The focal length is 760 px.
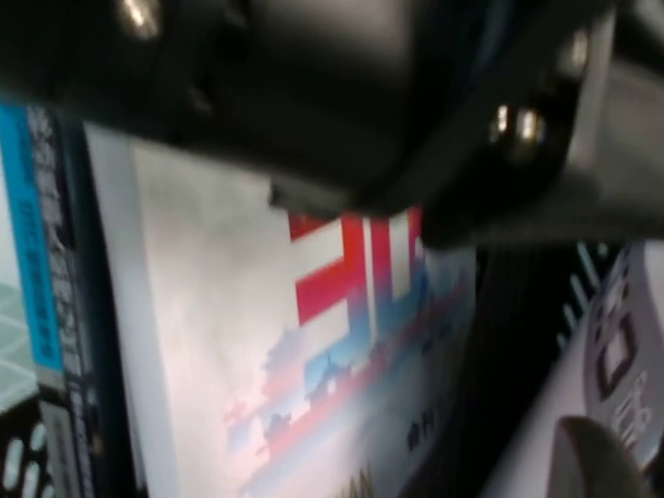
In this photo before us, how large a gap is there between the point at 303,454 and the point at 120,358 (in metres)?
0.072

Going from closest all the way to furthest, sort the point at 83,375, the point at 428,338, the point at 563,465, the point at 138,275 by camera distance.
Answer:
the point at 563,465
the point at 138,275
the point at 83,375
the point at 428,338

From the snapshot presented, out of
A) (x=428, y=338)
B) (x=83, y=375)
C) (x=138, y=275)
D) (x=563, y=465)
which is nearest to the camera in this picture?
(x=563, y=465)

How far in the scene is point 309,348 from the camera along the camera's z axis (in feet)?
0.871

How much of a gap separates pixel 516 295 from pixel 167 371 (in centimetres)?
19.2

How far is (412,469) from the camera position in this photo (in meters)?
0.347

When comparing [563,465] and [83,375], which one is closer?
[563,465]

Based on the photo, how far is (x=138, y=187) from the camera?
0.196 meters

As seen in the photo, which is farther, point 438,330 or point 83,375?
point 438,330

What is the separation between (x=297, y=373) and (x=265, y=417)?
0.065 ft

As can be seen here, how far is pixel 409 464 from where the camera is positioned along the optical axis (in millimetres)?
344

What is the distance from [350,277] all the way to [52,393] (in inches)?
4.80

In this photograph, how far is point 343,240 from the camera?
27.6 cm

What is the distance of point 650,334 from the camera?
0.870 ft

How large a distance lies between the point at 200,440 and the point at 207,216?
6.7cm

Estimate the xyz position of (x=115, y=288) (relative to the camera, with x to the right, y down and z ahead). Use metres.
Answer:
(-0.060, 0.011, 0.210)

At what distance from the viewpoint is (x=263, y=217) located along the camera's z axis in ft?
0.776

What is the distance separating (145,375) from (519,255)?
194 mm

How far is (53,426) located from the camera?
300 millimetres

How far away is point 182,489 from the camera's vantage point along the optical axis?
0.731 ft

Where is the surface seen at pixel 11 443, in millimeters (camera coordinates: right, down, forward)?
(-130, 80, 312)

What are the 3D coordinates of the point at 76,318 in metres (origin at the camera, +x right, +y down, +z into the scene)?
(-0.086, 0.023, 0.257)
